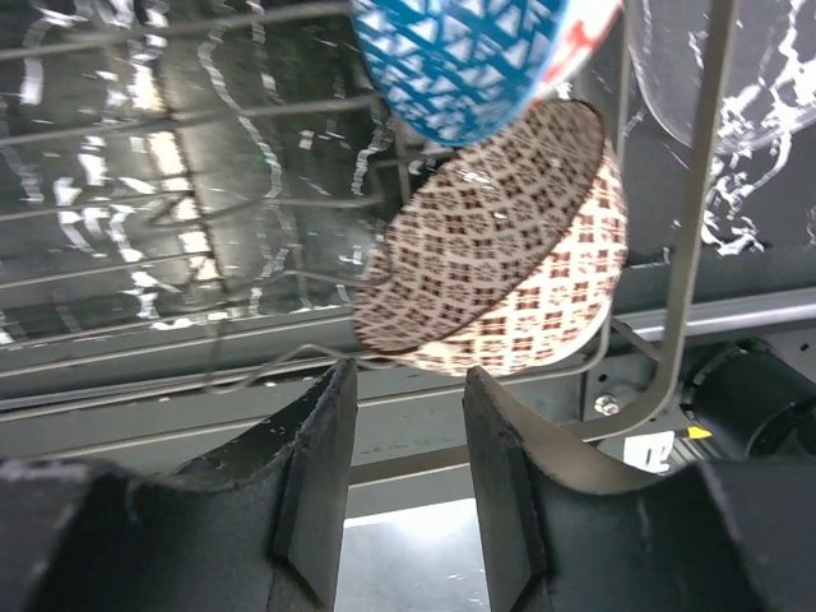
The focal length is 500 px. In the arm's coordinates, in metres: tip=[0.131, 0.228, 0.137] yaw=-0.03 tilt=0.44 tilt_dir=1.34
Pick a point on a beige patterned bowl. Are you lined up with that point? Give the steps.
Beige patterned bowl: at (482, 223)
Going straight down, the gripper lands at: (403, 354)
Gap right in the image ~ 0.043 m
Gap up in the image ~ 0.018 m
Image right, in the arm's axes = (cos(yaw), sin(yaw)) = (cos(-0.03), sin(-0.03)) = (1.000, -0.030)
Image up, in the arm's axes = (-sin(yaw), cos(yaw)) = (0.030, 1.000)
Move = gap right * image right + gap up * image up = 0.043 * (1.000, -0.030) + 0.018 * (0.030, 1.000) = (0.044, 0.017) m
Goal = tip + move = (0.131, 0.228) + (0.044, 0.017) = (0.175, 0.245) m
Distance to move = sqrt(0.044**2 + 0.017**2) = 0.047 m
Lined up (within 0.02 m)? 0.047 >= 0.02, so no
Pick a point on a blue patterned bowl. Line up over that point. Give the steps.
Blue patterned bowl: at (457, 66)
Going straight down, the gripper lands at: (403, 354)
Gap right in the image ~ 0.027 m
Gap up in the image ~ 0.085 m
Image right, in the arm's axes = (cos(yaw), sin(yaw)) = (cos(-0.03), sin(-0.03)) = (1.000, -0.030)
Image up, in the arm's axes = (-sin(yaw), cos(yaw)) = (0.030, 1.000)
Move = gap right * image right + gap up * image up = 0.027 * (1.000, -0.030) + 0.085 * (0.030, 1.000) = (0.030, 0.084) m
Goal = tip + move = (0.131, 0.228) + (0.030, 0.084) = (0.161, 0.312) m
Distance to move = sqrt(0.030**2 + 0.084**2) = 0.089 m
Lined up to begin with (within 0.02 m)? 0.089 >= 0.02, so no
